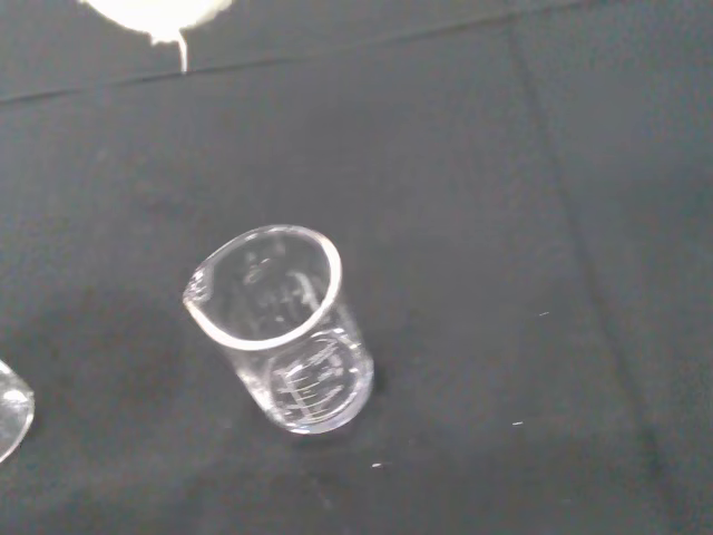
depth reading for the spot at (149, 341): 41.3 centimetres
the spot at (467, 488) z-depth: 32.5 centimetres
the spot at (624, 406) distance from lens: 33.6 centimetres
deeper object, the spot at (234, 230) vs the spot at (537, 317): the spot at (234, 230)
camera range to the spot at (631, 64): 48.5 centimetres
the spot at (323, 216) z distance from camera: 44.8 centimetres
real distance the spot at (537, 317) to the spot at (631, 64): 22.4 centimetres
